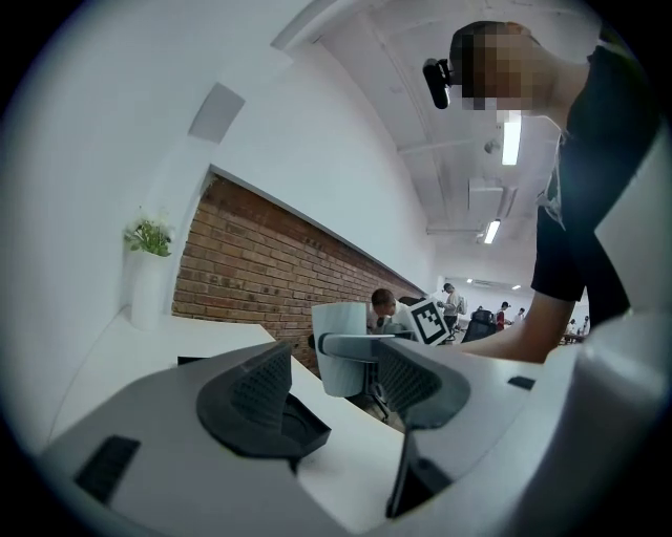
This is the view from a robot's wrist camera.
Question: Distance from camera: which is greater, the spot at column 339, row 158 or the spot at column 236, row 256? Answer in JSON.
Answer: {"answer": "spot at column 339, row 158"}

Question: What distance is the spot at column 379, row 257 from the camera at? In millimeters, please. Answer in JSON.
Answer: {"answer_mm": 1678}

Question: If I'm looking through this camera, how far away is the spot at column 407, row 259? In millimeters, please. Answer in JSON.
Answer: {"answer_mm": 2435}

Question: What distance is the spot at column 233, row 185 from the camera at? In millimeters, please. Answer in JSON.
Answer: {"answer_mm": 703}

